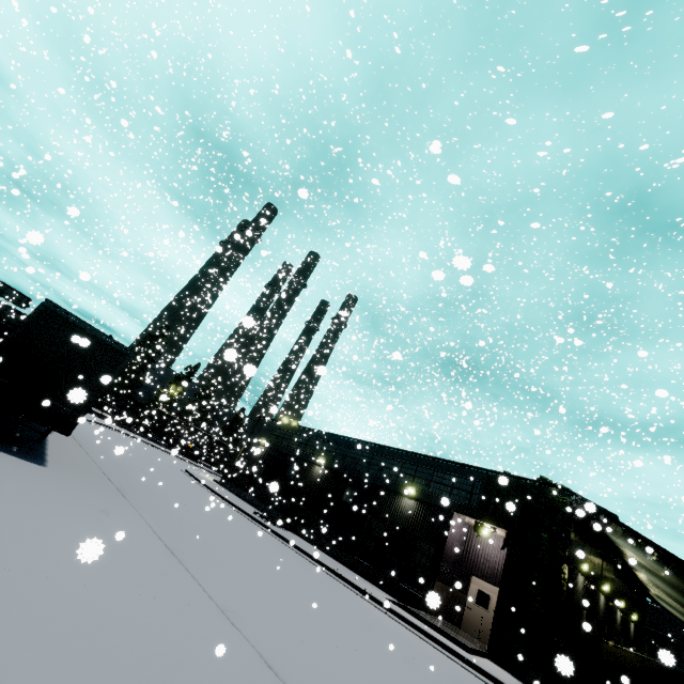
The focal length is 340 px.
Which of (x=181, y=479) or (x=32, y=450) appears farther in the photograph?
(x=181, y=479)

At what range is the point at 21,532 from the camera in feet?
16.9

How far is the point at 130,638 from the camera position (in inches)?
155

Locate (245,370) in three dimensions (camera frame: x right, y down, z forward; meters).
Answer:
(-1.29, 0.38, 4.58)

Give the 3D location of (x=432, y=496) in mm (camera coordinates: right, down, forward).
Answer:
(5393, 9222, 20422)

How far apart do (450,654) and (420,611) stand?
3811mm

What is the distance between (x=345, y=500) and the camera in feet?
79.3

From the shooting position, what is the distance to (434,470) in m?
21.5

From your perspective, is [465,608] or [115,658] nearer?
[115,658]

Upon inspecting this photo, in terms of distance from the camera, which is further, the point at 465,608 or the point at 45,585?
the point at 465,608

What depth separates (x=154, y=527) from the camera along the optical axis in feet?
28.6

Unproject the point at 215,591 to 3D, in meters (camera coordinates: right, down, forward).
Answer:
(-2.43, 4.79, 6.56)

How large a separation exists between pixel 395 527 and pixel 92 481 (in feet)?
54.2

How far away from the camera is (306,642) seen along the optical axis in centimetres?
725

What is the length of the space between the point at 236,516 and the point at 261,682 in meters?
18.6

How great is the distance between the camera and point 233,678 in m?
4.20

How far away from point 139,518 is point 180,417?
6518 cm

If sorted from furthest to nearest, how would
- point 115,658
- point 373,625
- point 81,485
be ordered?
point 373,625 → point 81,485 → point 115,658

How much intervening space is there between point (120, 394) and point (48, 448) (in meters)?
48.6

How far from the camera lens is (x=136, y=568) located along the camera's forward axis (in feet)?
19.4

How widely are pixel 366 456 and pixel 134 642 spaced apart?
2274 cm

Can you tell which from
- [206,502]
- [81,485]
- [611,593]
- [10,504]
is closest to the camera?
[10,504]

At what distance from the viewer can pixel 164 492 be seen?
1662 centimetres
